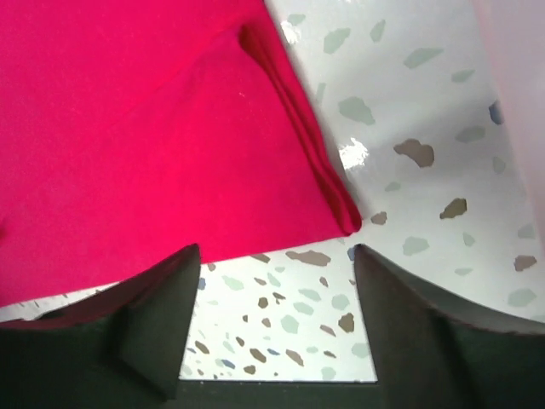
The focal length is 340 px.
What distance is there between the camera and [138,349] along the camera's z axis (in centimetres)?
8.4

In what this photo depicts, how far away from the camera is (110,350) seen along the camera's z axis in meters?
0.070

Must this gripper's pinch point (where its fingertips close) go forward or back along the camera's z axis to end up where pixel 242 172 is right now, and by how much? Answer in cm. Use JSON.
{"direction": "forward", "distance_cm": 5.9}

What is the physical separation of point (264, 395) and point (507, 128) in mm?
319

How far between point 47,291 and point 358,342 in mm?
414

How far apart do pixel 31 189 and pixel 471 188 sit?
1.219 feet

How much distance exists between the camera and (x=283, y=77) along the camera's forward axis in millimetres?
167

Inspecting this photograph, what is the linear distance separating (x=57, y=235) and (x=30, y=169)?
7.6 centimetres

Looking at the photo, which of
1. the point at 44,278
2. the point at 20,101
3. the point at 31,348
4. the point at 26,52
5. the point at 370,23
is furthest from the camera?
the point at 44,278

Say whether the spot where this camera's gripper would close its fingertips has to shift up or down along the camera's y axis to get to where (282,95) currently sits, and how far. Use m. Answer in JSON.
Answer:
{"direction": "up", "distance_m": 0.077}

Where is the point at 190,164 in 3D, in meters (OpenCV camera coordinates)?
(-0.059, -0.030, 0.222)

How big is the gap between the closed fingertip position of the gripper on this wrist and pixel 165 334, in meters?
0.061

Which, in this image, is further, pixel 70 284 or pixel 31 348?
pixel 70 284

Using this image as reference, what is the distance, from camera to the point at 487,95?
0.138m

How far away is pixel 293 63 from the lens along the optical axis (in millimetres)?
164

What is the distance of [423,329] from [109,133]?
0.780 ft

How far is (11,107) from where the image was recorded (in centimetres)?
27.0

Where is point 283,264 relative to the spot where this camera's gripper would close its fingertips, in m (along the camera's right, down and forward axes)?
(0.004, 0.021, 0.088)

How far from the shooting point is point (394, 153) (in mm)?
166

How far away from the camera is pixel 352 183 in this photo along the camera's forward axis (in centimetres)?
18.4

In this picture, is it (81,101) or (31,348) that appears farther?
(81,101)

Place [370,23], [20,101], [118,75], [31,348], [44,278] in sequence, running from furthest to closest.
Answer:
[44,278] > [20,101] > [118,75] > [370,23] > [31,348]

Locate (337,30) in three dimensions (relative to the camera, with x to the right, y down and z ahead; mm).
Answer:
(26, -80, 148)

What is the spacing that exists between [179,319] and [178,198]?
0.141 meters

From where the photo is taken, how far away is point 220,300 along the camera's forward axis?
0.289 metres

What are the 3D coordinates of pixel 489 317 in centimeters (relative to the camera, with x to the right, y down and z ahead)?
(4.3, 2.2, 6.8)

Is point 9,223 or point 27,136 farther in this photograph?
point 9,223
